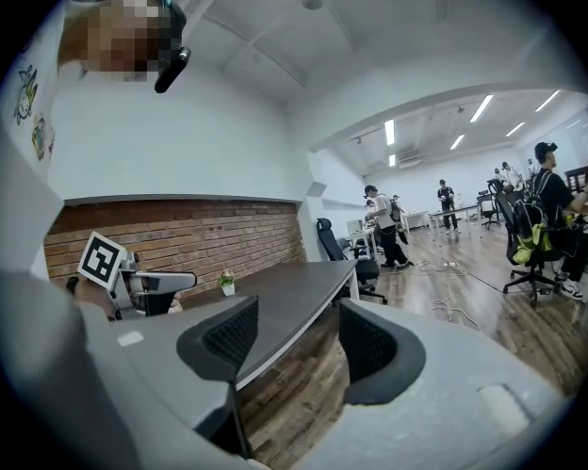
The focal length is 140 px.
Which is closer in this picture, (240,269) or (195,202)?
(195,202)

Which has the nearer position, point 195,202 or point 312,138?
point 195,202

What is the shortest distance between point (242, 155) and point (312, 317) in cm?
129.9

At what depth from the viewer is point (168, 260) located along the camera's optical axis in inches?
28.65

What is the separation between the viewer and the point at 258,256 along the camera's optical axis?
1.29 meters

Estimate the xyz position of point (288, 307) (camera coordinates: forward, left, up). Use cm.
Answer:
(54.0, 2.2, -29.1)

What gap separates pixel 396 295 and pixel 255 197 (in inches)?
75.89

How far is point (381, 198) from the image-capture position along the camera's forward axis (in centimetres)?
214.1

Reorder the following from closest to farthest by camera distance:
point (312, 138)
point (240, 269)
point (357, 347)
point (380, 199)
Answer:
point (357, 347) → point (240, 269) → point (312, 138) → point (380, 199)

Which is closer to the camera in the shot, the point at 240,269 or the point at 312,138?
the point at 240,269

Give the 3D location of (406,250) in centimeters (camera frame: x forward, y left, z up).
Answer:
(223.1, -208.3, -29.7)

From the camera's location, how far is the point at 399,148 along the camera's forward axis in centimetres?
340.4

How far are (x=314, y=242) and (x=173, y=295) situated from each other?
1.63 m

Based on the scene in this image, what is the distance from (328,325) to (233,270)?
1074 millimetres

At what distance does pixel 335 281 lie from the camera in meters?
0.70

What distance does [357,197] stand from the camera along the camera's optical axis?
3.86 metres

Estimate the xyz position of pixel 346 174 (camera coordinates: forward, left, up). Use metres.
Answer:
(3.464, -1.382, 1.595)

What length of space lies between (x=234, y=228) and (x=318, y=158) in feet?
4.93

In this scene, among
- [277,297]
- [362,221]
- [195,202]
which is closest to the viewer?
[277,297]

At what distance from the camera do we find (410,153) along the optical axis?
346.4 centimetres

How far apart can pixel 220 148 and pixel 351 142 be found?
10.762 ft

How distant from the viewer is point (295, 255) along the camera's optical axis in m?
1.69

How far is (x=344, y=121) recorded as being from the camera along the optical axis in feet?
4.36
